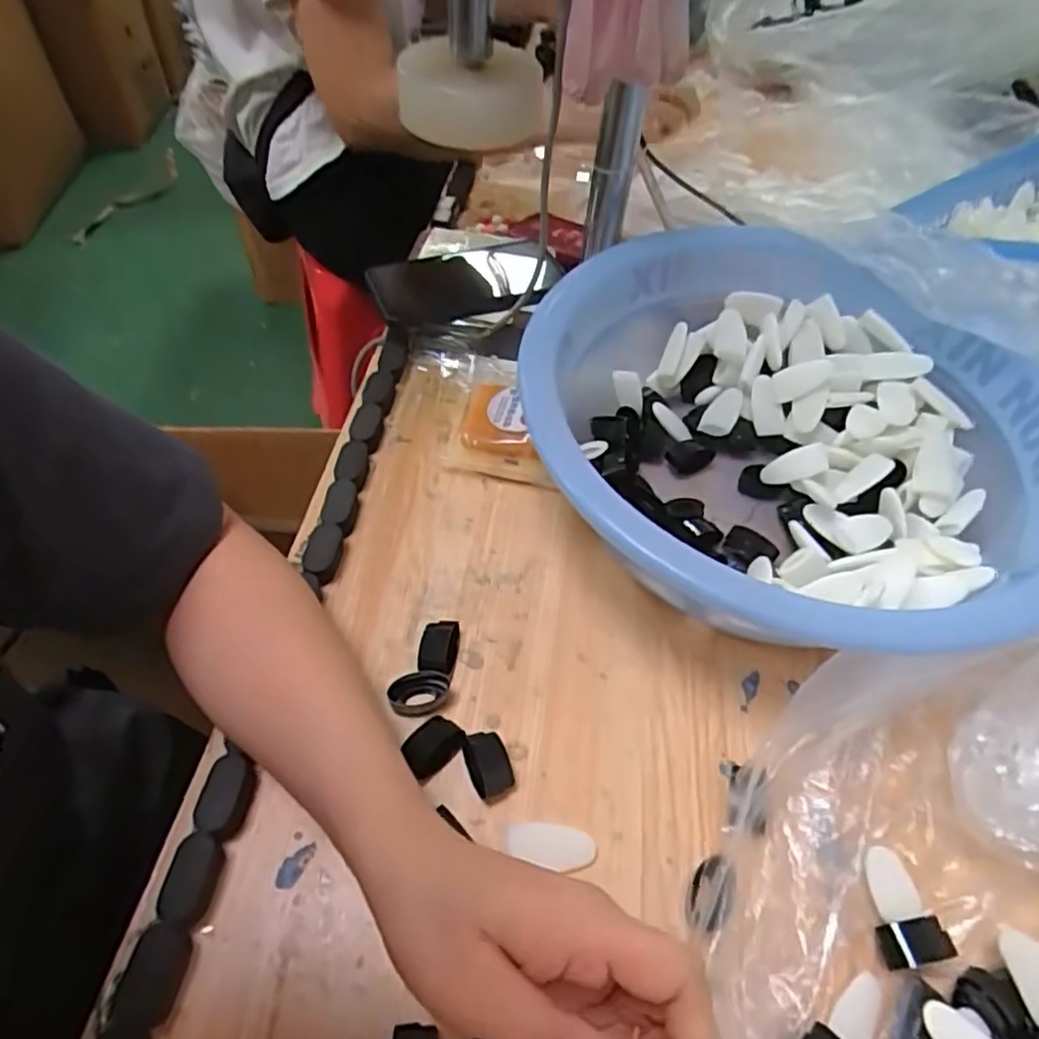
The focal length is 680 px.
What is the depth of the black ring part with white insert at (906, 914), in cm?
32.6
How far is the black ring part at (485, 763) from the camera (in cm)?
36.3
